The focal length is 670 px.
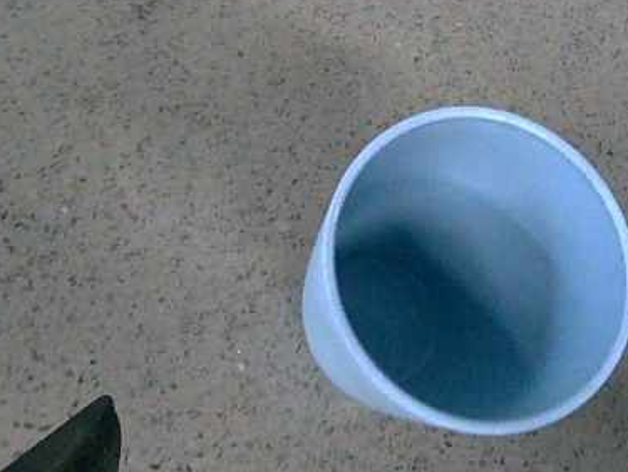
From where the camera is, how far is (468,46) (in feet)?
0.963

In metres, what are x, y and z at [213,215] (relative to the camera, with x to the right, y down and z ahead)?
(-0.037, -0.007, 0.248)

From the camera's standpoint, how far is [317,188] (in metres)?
0.259

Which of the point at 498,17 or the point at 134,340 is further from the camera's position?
the point at 498,17

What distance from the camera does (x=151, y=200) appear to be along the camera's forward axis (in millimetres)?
246

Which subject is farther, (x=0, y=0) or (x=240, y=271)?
(x=0, y=0)

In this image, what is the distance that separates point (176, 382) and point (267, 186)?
8.0 cm

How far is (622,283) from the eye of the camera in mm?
154

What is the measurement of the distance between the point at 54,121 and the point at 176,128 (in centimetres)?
4.4

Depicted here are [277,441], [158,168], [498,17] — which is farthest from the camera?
[498,17]

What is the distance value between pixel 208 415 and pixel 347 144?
0.117 meters

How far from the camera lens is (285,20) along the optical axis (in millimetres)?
282

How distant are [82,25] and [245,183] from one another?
0.089 meters

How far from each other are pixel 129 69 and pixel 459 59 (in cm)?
13.6

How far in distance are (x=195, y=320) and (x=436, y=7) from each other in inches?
6.79

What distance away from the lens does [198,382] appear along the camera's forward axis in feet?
0.747

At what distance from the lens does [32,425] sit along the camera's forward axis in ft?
0.704

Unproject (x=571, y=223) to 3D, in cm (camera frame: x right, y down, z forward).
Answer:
(6.6, -0.3, 17.0)

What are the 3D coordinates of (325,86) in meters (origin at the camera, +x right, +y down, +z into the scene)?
(0.005, -0.060, 0.274)

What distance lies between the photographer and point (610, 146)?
0.289 meters

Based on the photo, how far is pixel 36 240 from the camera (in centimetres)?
23.5

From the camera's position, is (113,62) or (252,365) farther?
(113,62)

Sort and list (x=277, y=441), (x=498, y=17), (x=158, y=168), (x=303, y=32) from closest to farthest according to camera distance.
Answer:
(x=277, y=441), (x=158, y=168), (x=303, y=32), (x=498, y=17)
